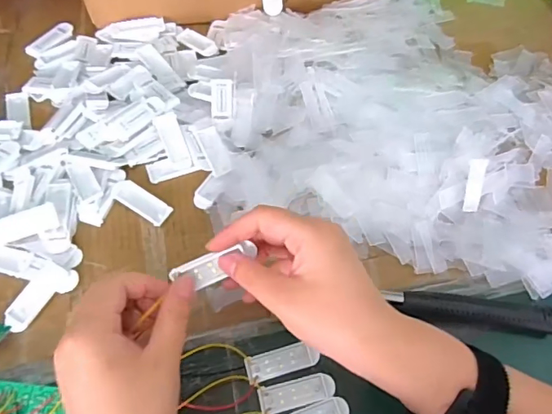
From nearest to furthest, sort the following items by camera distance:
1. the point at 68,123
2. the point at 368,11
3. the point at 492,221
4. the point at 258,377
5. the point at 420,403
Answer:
the point at 420,403
the point at 258,377
the point at 492,221
the point at 68,123
the point at 368,11

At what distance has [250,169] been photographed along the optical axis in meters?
0.438

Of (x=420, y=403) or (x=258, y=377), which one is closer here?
(x=420, y=403)

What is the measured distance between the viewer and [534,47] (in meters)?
0.570

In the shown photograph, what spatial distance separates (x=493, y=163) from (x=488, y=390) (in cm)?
23.8

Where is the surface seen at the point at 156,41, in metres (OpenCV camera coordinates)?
(-0.137, -0.191, 0.562)

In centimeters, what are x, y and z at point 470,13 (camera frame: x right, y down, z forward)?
(25.2, -25.2, 60.3)

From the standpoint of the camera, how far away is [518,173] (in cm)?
44.3

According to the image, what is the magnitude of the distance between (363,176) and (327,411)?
0.631 feet

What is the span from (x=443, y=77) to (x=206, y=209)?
0.291 m

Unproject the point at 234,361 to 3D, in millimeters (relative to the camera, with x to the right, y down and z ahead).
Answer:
(-33, 124, 384)

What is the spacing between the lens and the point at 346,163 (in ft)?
1.343

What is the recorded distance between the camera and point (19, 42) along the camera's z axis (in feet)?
1.845

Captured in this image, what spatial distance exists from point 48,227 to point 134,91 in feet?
0.555

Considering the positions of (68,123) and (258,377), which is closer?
(258,377)

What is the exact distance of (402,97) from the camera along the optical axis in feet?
1.480

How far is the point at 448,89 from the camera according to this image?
18.89 inches

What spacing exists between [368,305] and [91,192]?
0.906 ft

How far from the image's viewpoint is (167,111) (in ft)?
1.589

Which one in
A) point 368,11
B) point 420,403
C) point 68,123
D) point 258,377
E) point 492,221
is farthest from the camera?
point 368,11

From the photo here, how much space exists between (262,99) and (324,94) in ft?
0.217

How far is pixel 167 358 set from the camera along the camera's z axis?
28.5 cm

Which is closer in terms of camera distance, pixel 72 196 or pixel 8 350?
pixel 8 350
